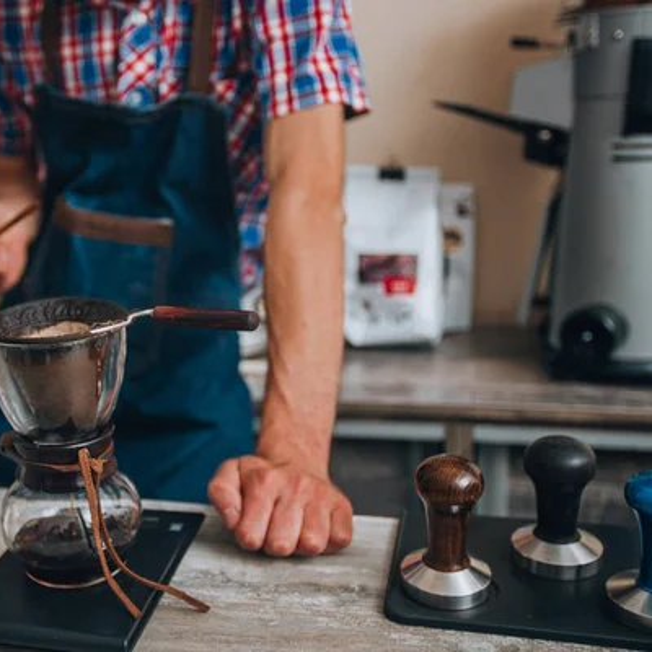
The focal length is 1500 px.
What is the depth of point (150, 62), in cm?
138.8
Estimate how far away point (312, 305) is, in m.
1.24
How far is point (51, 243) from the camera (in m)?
1.47
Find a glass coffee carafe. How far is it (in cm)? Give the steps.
Location: (59, 432)
Endpoints: (49, 302), (72, 582)
Size in pixels = √((72 − 49)² + (582 − 302)²) = 281 px
True size ≈ 18.9 cm
Depth = focal length × true size ÷ size in pixels = 1500 × 18.9 ÷ 281 = 100.9 cm
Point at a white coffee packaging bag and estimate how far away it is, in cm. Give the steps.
Location: (393, 258)
Endpoints: (392, 171), (395, 344)
Size in pixels = √((395 − 392)² + (344 − 171)²) = 173 px
True size ≈ 20.7 cm
Depth = focal length × true size ÷ size in pixels = 1500 × 20.7 ÷ 173 = 179.5 cm
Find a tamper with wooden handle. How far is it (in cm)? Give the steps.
Location: (447, 538)
Endpoints: (445, 608), (447, 455)
Size in pixels = √((447 − 445)² + (608 − 455)²) = 153 px
True size ≈ 10.1 cm
Depth = focal length × true size ÷ size in pixels = 1500 × 10.1 ÷ 153 = 99.0 cm
